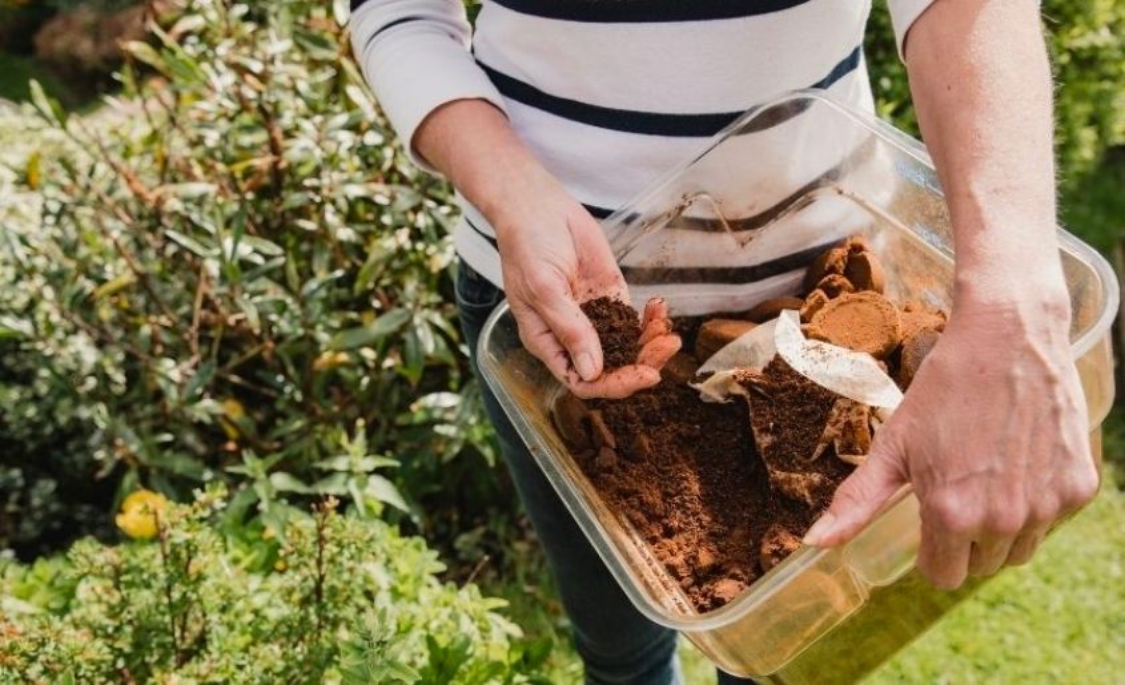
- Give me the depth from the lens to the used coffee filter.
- 1.07 m
